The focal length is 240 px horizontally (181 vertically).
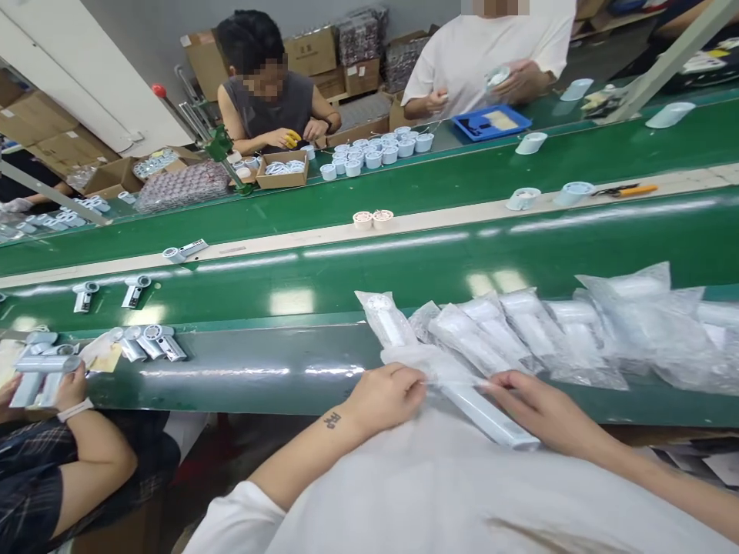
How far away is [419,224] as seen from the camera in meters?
0.800

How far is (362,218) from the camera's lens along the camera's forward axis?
0.758 m

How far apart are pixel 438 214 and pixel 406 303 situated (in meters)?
0.362

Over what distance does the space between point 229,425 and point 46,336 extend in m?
0.945

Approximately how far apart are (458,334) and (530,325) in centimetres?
14.0

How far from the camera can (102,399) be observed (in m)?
0.511

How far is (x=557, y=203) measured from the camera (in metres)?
0.845

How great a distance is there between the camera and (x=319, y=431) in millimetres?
300

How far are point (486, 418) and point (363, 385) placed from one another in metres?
0.142

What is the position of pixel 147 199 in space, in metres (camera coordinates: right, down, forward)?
(-0.988, -0.472, 0.865)

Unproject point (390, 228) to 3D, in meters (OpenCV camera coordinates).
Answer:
(0.055, -0.194, 0.789)

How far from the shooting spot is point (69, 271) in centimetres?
74.0

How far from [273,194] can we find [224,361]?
32.51 inches

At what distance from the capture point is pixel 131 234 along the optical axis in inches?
36.08

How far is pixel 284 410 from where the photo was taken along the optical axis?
52.1 cm

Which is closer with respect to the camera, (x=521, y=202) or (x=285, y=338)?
(x=285, y=338)

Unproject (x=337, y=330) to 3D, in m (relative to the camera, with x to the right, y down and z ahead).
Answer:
(-0.081, 0.182, 0.624)

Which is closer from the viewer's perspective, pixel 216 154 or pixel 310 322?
pixel 310 322

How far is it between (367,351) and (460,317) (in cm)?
22.4

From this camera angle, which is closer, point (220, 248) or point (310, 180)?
point (220, 248)

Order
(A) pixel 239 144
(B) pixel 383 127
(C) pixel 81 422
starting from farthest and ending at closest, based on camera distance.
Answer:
(B) pixel 383 127 → (A) pixel 239 144 → (C) pixel 81 422

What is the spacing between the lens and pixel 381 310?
0.596m

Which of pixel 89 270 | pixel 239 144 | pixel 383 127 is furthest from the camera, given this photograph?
pixel 383 127
